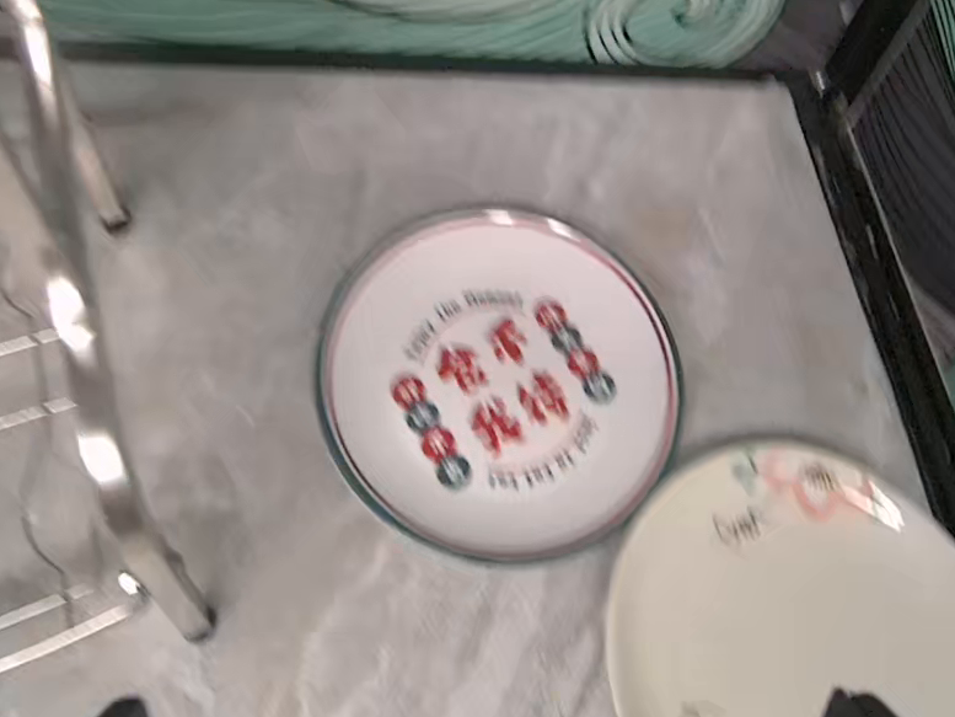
How broad is the red-character plate at (499,384) (centimetres)? Round it.
about 20 cm
The cream plate at (742,626) is how far from the camera (centimetres)? Round it.
about 41 cm
What's the camera's distance to the red-character plate at (499,384) (centimetres)? Round it.
about 46 cm
